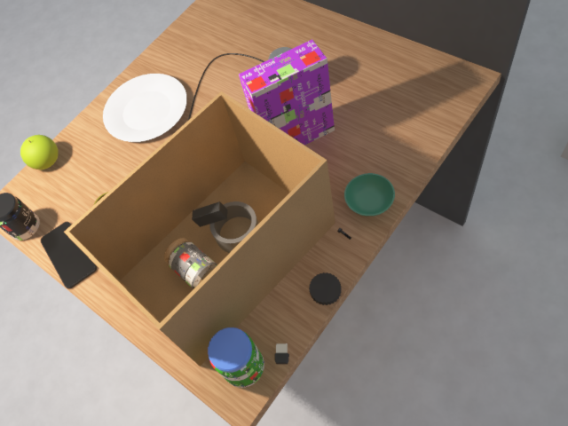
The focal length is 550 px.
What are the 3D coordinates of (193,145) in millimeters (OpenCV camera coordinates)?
(-173, -129, 1042)

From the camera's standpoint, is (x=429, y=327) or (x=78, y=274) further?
(x=429, y=327)

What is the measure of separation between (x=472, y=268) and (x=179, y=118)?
1.037 meters

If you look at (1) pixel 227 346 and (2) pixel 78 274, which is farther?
(2) pixel 78 274

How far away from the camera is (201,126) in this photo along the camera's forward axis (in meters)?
1.031

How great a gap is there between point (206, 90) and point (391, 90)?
44.0 centimetres

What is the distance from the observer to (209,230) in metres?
1.135

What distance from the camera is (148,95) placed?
1349 millimetres

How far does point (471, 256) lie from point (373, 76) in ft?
2.558

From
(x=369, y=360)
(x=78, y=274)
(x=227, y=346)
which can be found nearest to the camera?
(x=227, y=346)

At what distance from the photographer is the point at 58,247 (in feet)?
3.813

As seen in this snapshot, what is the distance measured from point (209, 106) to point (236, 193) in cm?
22.5

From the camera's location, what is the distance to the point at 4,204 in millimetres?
1125

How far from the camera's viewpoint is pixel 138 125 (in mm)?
1305

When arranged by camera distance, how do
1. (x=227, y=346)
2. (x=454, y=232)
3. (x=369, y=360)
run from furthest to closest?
(x=454, y=232) → (x=369, y=360) → (x=227, y=346)

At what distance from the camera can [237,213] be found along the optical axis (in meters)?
1.128

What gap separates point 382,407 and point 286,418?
27.9 centimetres

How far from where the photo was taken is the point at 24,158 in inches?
48.60

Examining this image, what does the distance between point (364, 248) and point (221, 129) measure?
1.194 feet

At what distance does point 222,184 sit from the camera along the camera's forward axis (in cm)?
118.7

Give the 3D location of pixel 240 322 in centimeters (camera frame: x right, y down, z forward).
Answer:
(-8.2, 20.4, 102.5)

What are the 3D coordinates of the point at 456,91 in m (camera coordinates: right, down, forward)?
(0.378, -0.266, 1.222)
